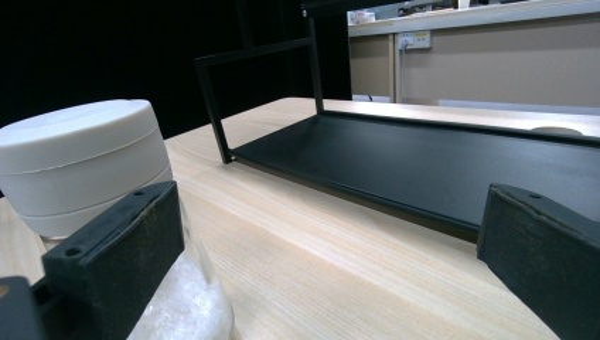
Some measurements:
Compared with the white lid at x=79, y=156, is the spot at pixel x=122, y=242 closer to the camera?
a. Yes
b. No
a
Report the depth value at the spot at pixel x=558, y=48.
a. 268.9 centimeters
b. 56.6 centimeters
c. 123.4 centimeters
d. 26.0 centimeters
c
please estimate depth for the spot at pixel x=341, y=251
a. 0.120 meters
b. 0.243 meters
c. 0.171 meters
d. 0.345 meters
b
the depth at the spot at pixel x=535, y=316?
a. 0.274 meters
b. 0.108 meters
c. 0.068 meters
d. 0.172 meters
d
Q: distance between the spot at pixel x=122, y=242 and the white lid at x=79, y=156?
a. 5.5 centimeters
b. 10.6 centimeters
a
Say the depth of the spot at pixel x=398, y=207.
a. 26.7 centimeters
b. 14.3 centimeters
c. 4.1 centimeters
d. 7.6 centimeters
a
